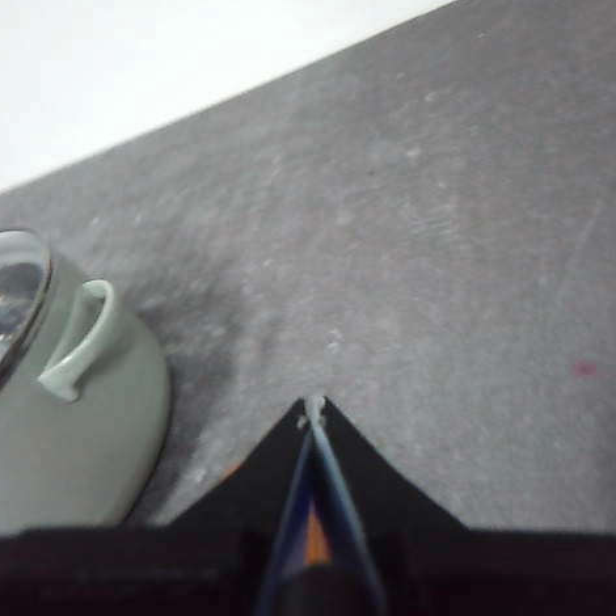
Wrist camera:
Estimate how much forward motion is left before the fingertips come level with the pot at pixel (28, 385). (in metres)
0.155
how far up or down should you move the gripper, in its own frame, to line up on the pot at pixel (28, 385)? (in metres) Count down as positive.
0.080
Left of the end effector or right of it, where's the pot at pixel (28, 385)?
left
